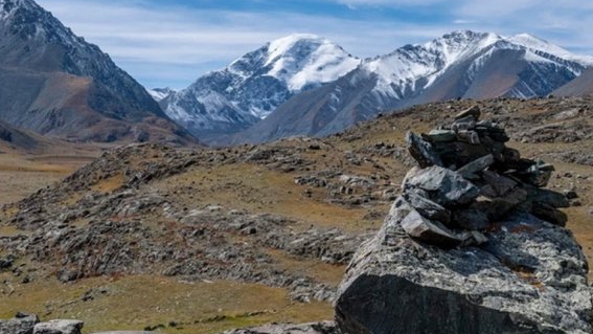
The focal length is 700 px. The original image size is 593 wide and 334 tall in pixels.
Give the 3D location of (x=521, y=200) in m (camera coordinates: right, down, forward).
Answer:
(7.10, 1.06, 21.84)

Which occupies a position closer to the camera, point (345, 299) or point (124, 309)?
point (345, 299)

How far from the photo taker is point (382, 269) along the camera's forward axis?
57.9 feet

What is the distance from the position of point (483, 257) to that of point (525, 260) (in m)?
1.39

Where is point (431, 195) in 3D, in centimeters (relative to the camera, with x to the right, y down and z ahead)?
(393, 83, 2023)

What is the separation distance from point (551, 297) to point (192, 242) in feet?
145

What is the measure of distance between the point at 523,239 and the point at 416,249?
4058 millimetres

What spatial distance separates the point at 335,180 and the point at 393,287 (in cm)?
5759

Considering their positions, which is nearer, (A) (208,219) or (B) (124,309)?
(B) (124,309)

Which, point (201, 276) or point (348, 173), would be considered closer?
point (201, 276)

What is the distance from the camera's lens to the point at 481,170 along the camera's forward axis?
2188cm

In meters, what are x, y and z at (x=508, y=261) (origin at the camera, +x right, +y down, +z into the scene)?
(6.06, 2.69, 19.71)

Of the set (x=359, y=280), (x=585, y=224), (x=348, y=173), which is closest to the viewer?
(x=359, y=280)

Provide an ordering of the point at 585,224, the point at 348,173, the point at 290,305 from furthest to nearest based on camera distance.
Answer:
the point at 348,173
the point at 585,224
the point at 290,305

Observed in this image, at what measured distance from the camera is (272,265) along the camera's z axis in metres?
53.4

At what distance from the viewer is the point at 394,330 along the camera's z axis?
1748 centimetres

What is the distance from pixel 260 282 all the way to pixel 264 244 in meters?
6.02

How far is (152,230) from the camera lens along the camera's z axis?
2460 inches

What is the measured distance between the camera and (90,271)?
5833 cm

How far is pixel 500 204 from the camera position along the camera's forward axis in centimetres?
2131

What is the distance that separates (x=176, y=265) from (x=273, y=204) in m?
13.8

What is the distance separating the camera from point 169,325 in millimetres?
43892

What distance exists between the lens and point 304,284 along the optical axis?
50068mm
